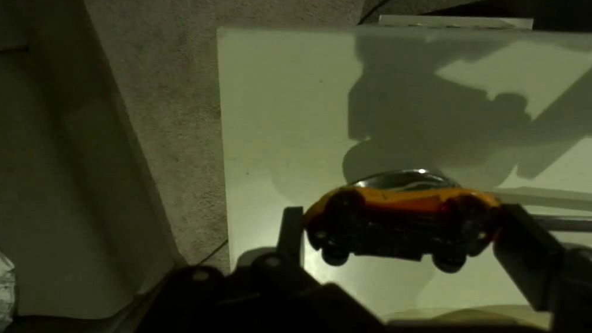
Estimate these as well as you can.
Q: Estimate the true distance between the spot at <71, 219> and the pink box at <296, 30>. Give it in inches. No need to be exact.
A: Pink box not found
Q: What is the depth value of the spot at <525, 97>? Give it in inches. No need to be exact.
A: 7 inches
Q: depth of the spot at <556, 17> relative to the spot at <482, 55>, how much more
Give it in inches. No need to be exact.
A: 26 inches
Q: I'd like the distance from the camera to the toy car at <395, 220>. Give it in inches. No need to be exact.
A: 6 inches
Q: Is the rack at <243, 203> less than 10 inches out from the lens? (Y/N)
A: Can't see any rack
